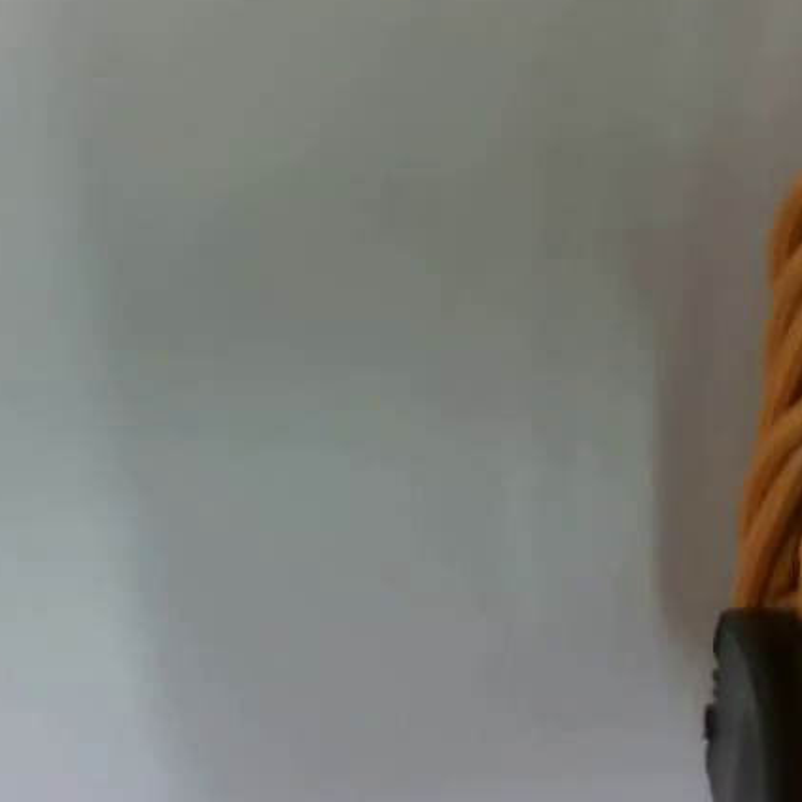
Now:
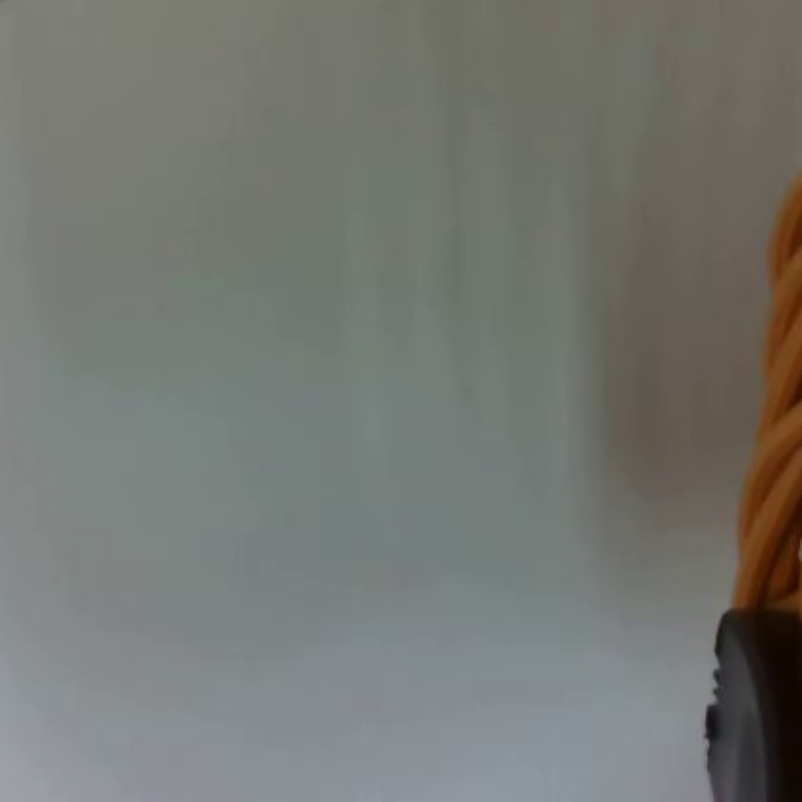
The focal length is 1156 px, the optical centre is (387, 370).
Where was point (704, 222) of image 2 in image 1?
[355, 400]
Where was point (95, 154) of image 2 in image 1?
out of view
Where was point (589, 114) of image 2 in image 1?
[149, 285]
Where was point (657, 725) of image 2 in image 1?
out of view
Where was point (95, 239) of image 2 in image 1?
out of view
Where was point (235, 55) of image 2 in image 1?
out of view
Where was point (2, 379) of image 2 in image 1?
out of view
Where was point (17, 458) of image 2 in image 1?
out of view
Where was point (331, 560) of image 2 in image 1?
out of view
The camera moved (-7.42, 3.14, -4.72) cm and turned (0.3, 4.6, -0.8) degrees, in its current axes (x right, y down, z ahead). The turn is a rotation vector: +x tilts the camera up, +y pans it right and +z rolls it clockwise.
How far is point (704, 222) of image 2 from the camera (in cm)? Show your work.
Same point in image 1: (355, 400)
Lens distortion: small
Without the rotation = (355, 400) rotated by (-0.3, -4.6, 0.8) degrees = (261, 405)
Shift in x = 261 - 704 = -443 px
Pixels from centre = 261 - 387 = -126 px
Depth = (focal length · move right - pixels from centre · move ahead) / shift = (1156 · (-7.42) - (-126) · (-4.72)) / (-443) = (-8577.52 - 594.72) / (-443) = -9172.24 / (-443) = 20.7 cm
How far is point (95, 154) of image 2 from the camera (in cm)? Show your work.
Same point in image 1: out of view, so can't triangulate
Depth by eye ≈ 15.6 cm
